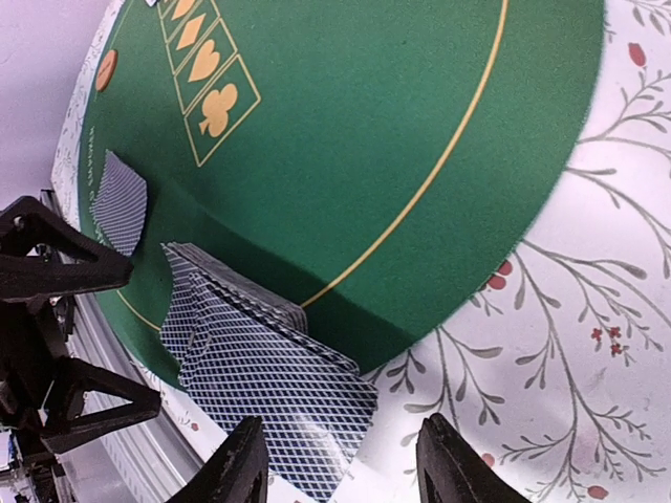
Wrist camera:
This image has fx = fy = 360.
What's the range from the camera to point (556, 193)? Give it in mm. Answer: ~97mm
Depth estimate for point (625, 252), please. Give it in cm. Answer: ~8.4cm
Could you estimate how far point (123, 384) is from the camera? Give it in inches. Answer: ~7.1in
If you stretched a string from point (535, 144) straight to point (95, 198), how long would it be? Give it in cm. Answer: ~34.7cm
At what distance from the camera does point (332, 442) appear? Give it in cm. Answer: ~11.5cm
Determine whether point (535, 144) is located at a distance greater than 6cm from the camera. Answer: Yep
